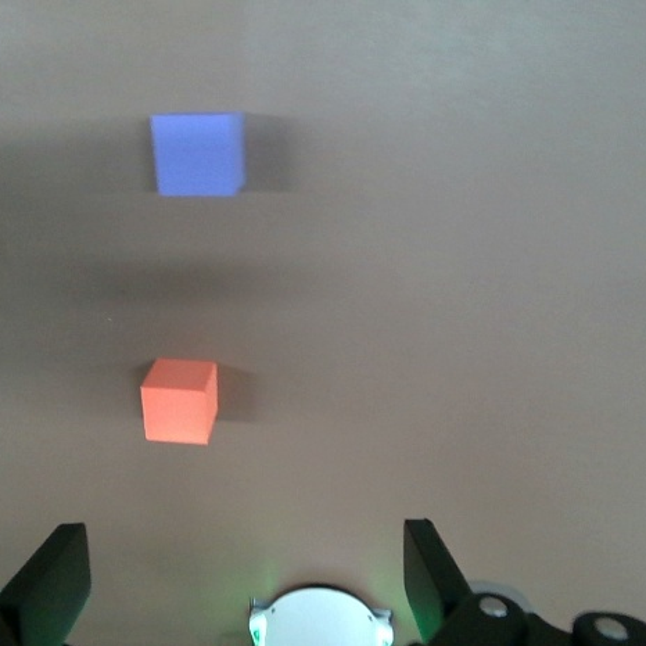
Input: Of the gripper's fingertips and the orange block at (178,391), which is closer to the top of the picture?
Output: The orange block at (178,391) is closer to the top edge than the gripper's fingertips.
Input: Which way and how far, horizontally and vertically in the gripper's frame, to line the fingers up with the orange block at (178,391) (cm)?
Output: You'd move 8.5 cm left and 3.4 cm down.
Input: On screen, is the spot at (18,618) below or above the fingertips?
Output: In the 2D image, the spot at (18,618) is below the fingertips.
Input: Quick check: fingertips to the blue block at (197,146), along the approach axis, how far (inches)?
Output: Roughly 10.4 in.
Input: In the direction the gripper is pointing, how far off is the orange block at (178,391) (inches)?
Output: 13.6 in along the approach axis.
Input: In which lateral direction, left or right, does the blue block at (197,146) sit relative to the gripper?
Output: Left!
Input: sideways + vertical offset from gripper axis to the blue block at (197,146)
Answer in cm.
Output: It's 5.1 cm left and 17.3 cm up.
